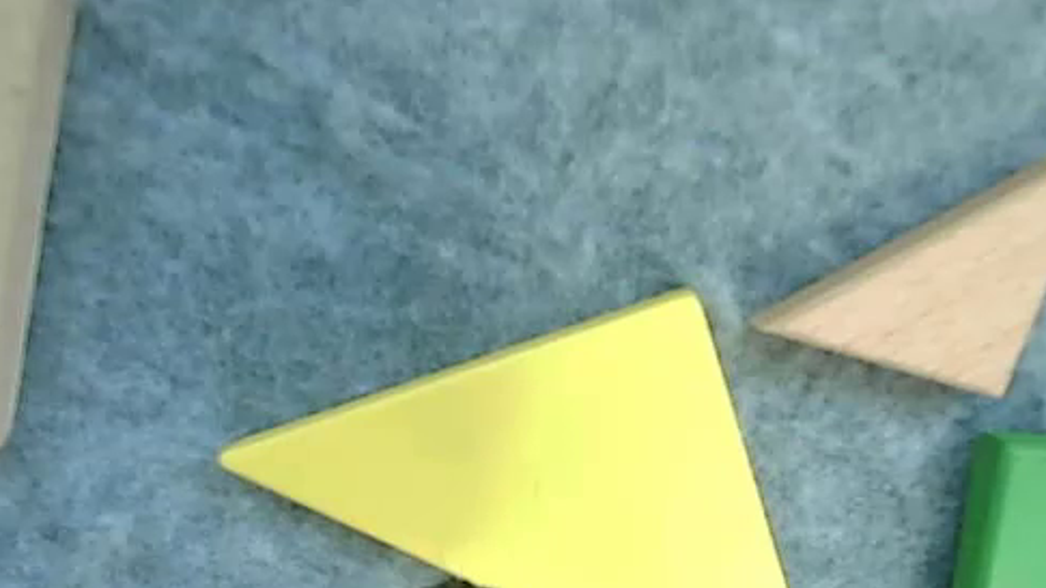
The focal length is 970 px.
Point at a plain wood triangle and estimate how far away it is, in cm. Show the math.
Position in the image: (945, 289)
Edges: (923, 225), (1008, 382)
Size in pixels = sqrt((1008 - 923)^2 + (382 - 225)^2) = 179 px
True size ≈ 2.4 cm
Distance = focal length * true size / size in pixels = 970 * 2.4 / 179 = 13.0 cm
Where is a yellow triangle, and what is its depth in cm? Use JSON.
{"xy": [558, 472], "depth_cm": 13.1}
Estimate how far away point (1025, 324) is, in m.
0.126
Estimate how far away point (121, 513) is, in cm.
14.2
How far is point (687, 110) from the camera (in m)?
0.129
